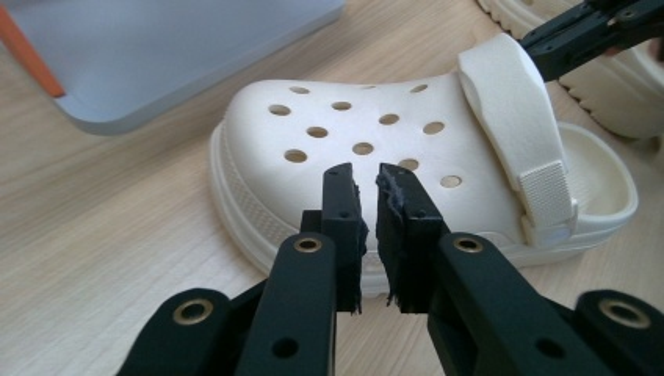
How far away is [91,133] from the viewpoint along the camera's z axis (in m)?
0.195

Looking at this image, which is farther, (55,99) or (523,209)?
(55,99)

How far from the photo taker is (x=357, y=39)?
30.0cm

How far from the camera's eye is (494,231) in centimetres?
16.8

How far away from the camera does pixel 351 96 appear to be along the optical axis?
196mm

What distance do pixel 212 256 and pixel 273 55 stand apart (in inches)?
6.43

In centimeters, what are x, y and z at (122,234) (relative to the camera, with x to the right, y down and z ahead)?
(-10.8, 2.4, 17.4)

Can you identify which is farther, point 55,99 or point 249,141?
point 55,99

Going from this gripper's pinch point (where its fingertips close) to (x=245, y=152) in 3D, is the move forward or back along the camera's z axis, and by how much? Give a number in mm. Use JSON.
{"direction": "forward", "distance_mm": 51}

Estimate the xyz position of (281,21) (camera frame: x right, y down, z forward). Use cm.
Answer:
(-4.1, -13.3, 27.0)

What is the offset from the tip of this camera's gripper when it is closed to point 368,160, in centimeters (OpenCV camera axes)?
(0.8, -1.6, 5.7)

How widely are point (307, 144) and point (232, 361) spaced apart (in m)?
0.120

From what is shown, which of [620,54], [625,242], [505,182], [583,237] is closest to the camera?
[505,182]

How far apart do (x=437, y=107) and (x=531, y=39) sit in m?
0.092

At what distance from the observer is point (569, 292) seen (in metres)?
0.226

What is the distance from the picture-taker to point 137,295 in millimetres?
162

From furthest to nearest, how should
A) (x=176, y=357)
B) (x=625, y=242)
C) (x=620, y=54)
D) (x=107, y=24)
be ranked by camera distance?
(x=620, y=54), (x=625, y=242), (x=107, y=24), (x=176, y=357)

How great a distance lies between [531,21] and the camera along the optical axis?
0.349 metres

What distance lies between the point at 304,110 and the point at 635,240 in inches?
11.00

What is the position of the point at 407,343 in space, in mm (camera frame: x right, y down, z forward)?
(41, 84, 183)

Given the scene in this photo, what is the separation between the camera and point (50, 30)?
213 millimetres

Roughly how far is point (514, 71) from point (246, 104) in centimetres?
12.9

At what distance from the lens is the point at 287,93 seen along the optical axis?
7.45 inches

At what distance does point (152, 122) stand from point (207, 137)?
1.33 inches

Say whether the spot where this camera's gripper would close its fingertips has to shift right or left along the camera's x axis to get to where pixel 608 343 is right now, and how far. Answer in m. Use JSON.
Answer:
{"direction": "right", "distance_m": 0.033}

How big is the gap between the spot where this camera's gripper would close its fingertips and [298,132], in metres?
0.073
